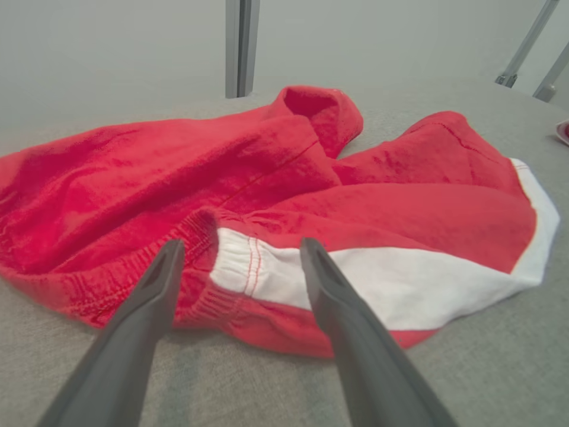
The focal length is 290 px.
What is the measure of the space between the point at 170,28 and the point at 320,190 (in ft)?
1.625

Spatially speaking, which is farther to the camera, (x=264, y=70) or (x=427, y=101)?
(x=264, y=70)

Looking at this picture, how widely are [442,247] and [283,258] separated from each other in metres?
0.092

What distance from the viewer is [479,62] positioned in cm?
96.1

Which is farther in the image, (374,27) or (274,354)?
(374,27)

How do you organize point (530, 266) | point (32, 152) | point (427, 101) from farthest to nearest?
1. point (427, 101)
2. point (530, 266)
3. point (32, 152)

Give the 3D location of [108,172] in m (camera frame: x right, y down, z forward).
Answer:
(-0.101, -0.024, 0.158)

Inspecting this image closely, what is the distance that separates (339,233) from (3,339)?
0.514ft

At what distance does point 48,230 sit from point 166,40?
481 millimetres

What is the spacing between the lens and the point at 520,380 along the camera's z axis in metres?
0.140

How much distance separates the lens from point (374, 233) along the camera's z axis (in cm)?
14.6

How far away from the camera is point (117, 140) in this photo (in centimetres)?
17.7

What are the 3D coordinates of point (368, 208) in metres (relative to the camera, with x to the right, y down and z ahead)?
(0.044, -0.003, 0.162)

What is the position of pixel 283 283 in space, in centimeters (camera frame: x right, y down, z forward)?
(-0.1, 2.7, 11.3)

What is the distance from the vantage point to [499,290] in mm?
156

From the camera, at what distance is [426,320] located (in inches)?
5.35

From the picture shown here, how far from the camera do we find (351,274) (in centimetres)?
13.4

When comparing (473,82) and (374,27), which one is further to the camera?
(374,27)

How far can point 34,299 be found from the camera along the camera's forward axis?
0.120 metres

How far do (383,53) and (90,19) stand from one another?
654mm

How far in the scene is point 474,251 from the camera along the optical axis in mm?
164

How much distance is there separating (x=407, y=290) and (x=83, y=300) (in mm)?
143

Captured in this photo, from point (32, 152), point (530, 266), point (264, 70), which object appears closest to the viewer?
point (32, 152)
